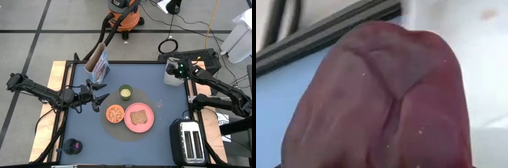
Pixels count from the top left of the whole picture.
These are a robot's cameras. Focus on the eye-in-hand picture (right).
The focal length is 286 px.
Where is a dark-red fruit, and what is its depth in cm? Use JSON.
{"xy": [381, 144], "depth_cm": 7.3}
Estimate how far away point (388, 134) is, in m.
0.073
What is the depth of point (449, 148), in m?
0.074
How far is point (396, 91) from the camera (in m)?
0.075
